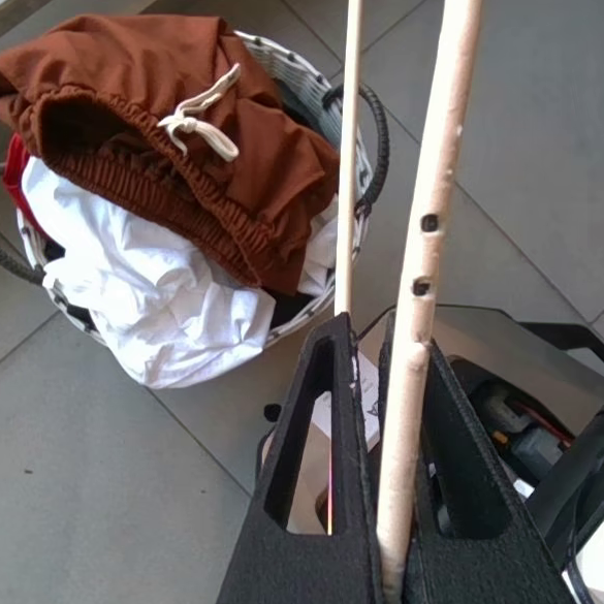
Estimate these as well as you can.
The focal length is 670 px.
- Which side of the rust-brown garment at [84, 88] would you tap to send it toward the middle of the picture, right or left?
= left
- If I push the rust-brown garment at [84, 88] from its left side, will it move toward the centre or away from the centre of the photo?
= toward the centre
